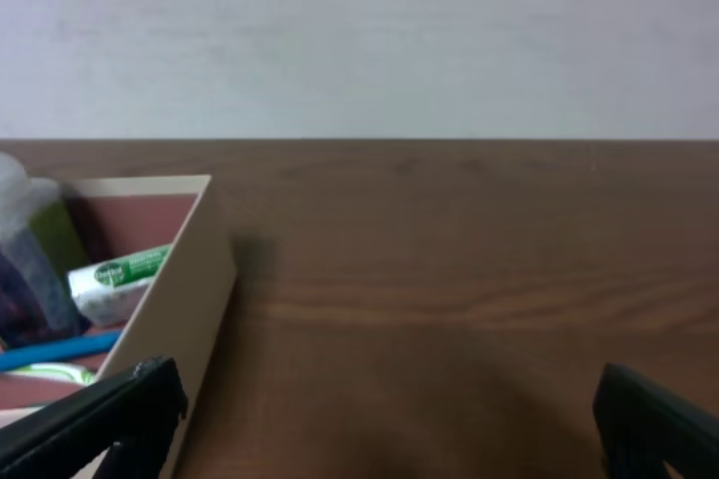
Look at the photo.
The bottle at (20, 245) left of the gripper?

Yep

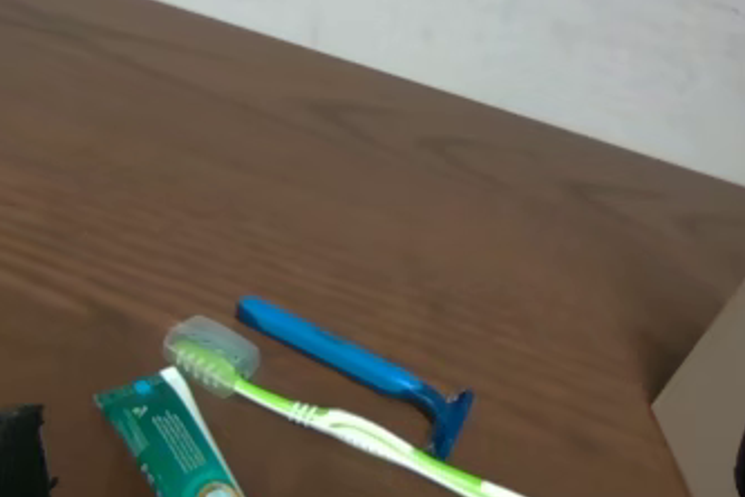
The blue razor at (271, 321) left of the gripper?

Yep

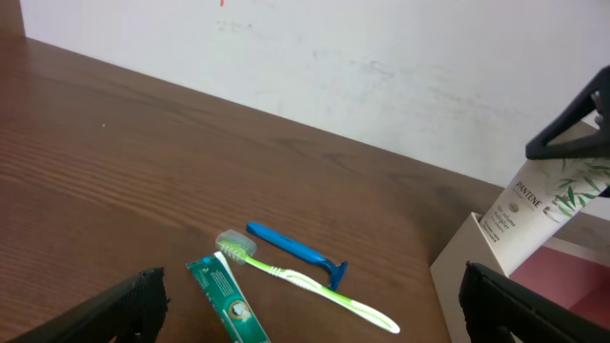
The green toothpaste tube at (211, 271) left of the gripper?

Yep

